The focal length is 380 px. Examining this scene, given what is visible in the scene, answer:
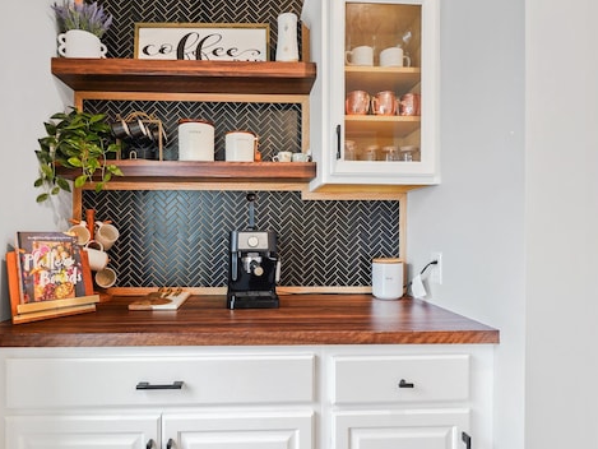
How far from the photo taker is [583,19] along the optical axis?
105 centimetres

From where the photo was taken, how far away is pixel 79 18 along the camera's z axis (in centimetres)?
149

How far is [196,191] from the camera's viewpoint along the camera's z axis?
5.64 ft

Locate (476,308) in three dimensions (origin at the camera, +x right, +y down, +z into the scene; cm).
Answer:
(55, 27, 124)

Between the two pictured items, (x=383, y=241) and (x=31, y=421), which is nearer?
(x=31, y=421)

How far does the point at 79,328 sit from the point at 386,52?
1434mm

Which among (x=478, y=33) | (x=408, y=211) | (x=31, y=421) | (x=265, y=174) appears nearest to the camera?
(x=31, y=421)

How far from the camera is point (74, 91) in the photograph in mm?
1627

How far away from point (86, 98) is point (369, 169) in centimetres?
127

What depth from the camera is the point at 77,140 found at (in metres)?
1.38

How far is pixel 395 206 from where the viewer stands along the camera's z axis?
6.06 ft

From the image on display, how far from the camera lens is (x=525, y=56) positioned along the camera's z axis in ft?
3.47

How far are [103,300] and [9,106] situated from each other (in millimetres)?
808

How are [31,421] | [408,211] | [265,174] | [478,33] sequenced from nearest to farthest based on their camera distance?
[31,421] < [478,33] < [265,174] < [408,211]

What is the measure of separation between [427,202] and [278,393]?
967 mm

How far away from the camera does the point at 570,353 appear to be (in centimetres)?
104

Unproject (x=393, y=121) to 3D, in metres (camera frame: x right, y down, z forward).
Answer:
(0.35, -0.39, 1.50)

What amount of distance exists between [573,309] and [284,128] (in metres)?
1.27

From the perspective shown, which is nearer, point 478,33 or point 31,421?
point 31,421

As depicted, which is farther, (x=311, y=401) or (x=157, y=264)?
(x=157, y=264)

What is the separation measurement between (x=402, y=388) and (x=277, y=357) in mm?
376

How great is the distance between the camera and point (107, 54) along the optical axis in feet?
5.53

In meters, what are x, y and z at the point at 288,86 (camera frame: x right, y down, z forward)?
(-0.05, -0.59, 1.66)
